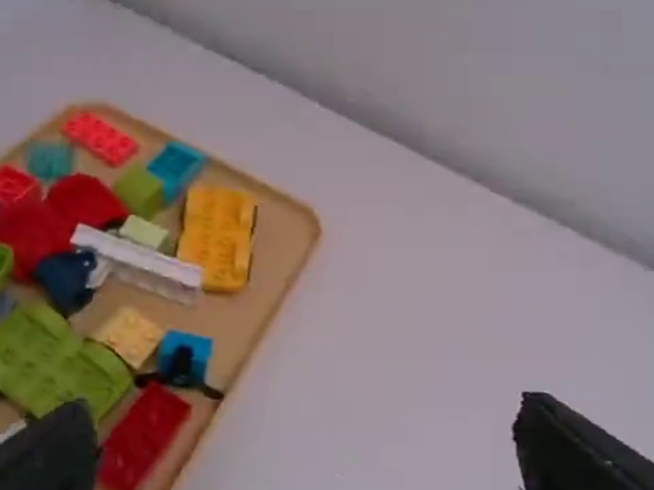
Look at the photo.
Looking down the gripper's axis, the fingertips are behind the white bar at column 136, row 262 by 25.8 centimeters.
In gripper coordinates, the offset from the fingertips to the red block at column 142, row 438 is 10.0 centimeters left, 18.2 centimeters down and 16.4 centimeters forward.
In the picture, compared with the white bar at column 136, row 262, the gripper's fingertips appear lower.
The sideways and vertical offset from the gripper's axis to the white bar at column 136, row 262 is 12.0 centimeters left and 11.2 centimeters down.
